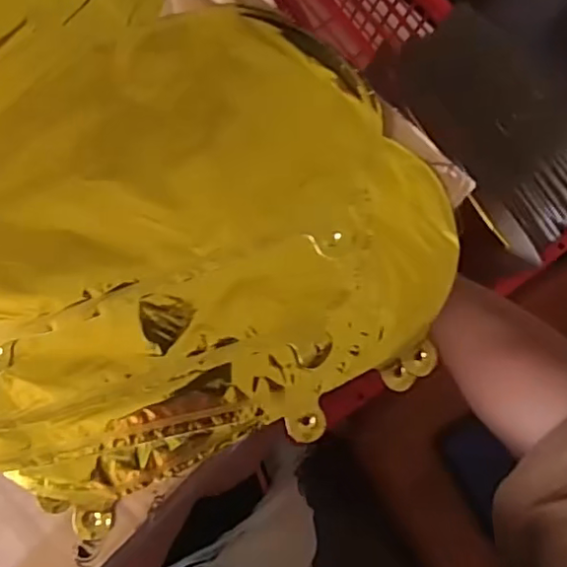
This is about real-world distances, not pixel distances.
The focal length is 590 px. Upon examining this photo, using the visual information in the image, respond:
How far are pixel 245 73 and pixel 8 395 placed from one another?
0.579ft

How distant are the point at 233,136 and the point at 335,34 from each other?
20.28 inches

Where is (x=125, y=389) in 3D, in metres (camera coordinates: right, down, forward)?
(-0.069, 0.044, 0.243)

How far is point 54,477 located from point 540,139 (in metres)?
0.466

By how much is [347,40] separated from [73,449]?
2.036 ft

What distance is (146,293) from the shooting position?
0.814 feet

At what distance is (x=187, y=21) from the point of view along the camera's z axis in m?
0.262

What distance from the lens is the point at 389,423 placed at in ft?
2.069

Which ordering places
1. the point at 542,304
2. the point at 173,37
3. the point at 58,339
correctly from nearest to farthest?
the point at 58,339 → the point at 173,37 → the point at 542,304

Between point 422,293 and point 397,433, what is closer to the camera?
point 422,293

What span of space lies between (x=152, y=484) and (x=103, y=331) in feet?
0.218

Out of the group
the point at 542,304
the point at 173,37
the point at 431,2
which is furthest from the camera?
the point at 542,304

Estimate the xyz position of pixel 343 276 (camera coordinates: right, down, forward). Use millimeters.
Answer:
(23, -4, 265)

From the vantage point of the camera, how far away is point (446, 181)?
0.912 feet

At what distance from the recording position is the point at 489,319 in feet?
1.400

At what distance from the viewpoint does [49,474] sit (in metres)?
0.232

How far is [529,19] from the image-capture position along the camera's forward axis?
190.8cm

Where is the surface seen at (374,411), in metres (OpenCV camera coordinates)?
(0.081, 0.127, 0.630)

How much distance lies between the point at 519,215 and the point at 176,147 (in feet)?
1.172

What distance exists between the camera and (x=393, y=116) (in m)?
0.277

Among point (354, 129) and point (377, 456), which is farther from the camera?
point (377, 456)

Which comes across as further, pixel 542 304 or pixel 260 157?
pixel 542 304

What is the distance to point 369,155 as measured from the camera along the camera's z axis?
0.269m
